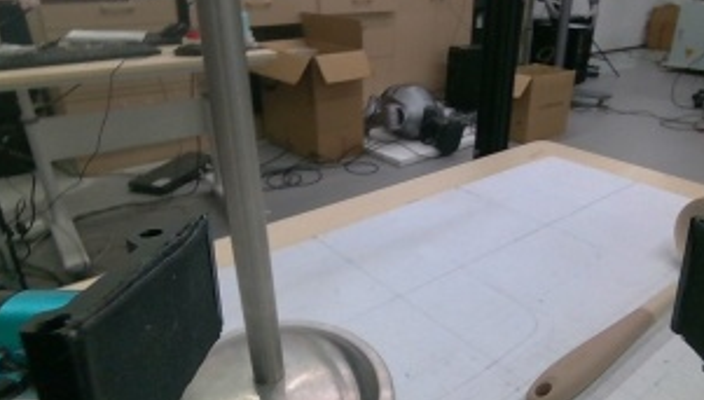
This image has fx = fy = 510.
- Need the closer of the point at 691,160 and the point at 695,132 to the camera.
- The point at 691,160
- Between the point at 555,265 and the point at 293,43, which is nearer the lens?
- The point at 555,265
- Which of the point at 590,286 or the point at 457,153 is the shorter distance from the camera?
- The point at 590,286
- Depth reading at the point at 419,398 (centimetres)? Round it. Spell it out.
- Thirty-one centimetres
